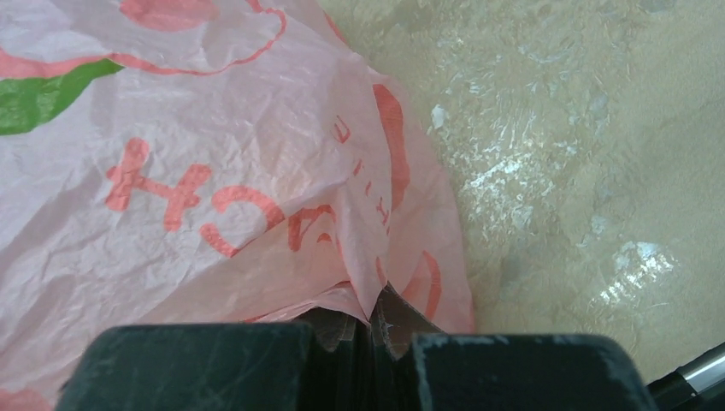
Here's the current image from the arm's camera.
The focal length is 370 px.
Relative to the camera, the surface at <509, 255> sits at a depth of 24cm.
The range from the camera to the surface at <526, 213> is 24cm.
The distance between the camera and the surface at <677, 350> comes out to 21cm.
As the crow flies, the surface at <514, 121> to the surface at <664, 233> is 11cm.
